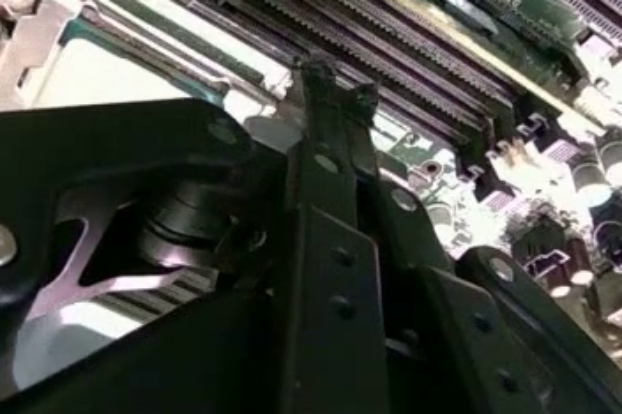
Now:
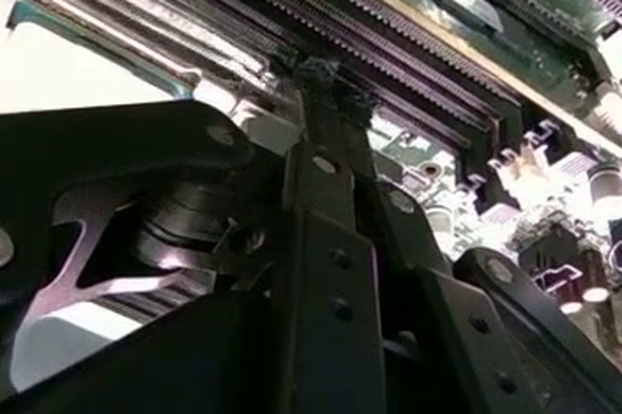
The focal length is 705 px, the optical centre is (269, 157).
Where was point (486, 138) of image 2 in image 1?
[482, 136]
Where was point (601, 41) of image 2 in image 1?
[578, 47]
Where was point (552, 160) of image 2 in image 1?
[541, 148]
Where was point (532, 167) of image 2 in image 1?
[524, 156]
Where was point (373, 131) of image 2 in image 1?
[379, 132]
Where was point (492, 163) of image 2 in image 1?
[488, 155]
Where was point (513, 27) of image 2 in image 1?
[505, 31]
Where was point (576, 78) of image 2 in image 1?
[560, 74]
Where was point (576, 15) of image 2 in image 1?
[556, 24]
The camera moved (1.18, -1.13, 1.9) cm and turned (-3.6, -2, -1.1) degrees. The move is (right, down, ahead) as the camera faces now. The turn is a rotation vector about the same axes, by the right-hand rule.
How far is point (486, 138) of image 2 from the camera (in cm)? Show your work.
Same point in image 1: (482, 136)
Lens distortion: small
Without the rotation = (482, 136) rotated by (3.6, 2, 1.1) degrees = (511, 95)
Shift in y = 95 − 138 = -43 px
Pixels from centre = 95 − 157 = -62 px
Depth = (focal length × move down − pixels from centre × move ahead) ÷ shift = (705 × (-1.13) − (-62) × 1.9) ÷ (-43) = (-796.65 − (-117.8)) ÷ (-43) = -678.85 ÷ (-43) = 15.8 cm
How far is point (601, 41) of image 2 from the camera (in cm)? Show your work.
Same point in image 1: (578, 47)
Lens distortion: small
Without the rotation = (578, 47) rotated by (3.6, 2, 1.1) degrees = (614, 5)
Shift in y = 5 − 41 = -36 px
Pixels from centre = 5 − 157 = -152 px
Depth = (focal length × move down − pixels from centre × move ahead) ÷ shift = (705 × (-1.13) − (-152) × 1.9) ÷ (-36) = (-796.65 − (-288.8)) ÷ (-36) = -507.85 ÷ (-36) = 14.1 cm
